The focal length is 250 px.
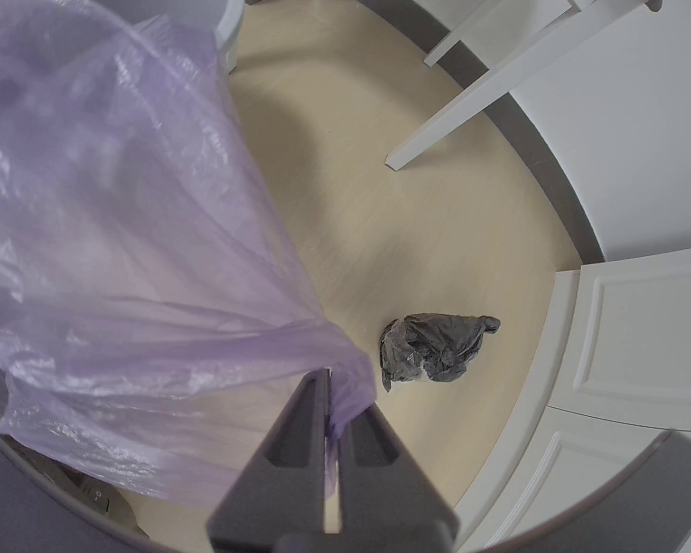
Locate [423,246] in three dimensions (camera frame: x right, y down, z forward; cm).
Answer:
(13.7, -5.2, 42.4)

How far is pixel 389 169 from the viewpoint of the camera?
40.4 centimetres

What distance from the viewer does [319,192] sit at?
1.157ft

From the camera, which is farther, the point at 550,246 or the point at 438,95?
the point at 550,246

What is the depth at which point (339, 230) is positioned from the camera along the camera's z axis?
14.31 inches

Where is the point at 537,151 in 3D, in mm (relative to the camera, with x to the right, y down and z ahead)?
(560, -337, 544)

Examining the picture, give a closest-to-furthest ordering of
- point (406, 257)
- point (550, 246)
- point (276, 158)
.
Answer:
1. point (276, 158)
2. point (406, 257)
3. point (550, 246)

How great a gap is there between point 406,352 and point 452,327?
62 mm

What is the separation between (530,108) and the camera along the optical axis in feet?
1.509

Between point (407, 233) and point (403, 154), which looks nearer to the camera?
point (403, 154)

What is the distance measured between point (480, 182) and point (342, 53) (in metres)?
0.415

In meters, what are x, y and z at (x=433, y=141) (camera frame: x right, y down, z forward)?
(0.131, -0.191, 0.312)

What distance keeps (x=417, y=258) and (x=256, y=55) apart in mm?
467

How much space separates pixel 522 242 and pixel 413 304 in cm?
39.6

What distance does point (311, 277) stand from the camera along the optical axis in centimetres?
34.5

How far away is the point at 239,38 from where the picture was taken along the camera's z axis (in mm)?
299

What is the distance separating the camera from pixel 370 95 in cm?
39.9

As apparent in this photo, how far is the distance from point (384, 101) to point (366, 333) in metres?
0.433

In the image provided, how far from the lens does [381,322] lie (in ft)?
1.265

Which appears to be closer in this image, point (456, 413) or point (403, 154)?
point (403, 154)

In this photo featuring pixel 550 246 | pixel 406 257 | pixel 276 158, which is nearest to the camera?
pixel 276 158

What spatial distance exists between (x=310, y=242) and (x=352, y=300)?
0.105 meters

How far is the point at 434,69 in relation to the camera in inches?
19.01
